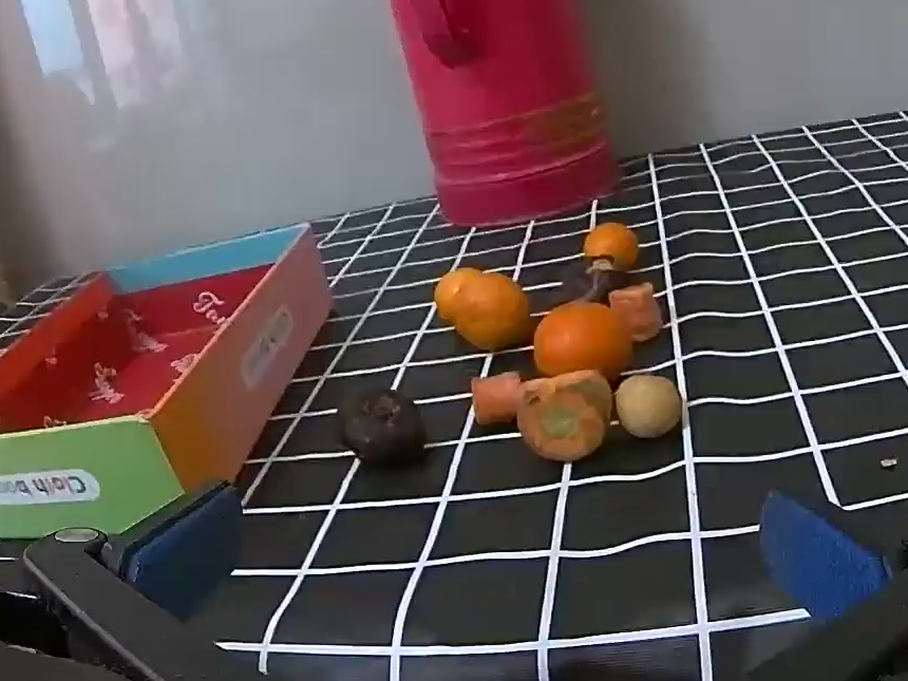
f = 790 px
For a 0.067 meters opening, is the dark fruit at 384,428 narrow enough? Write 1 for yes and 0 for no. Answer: 1
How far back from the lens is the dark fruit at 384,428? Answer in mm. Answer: 307
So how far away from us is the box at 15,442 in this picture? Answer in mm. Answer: 280
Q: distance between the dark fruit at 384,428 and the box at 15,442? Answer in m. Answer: 0.158
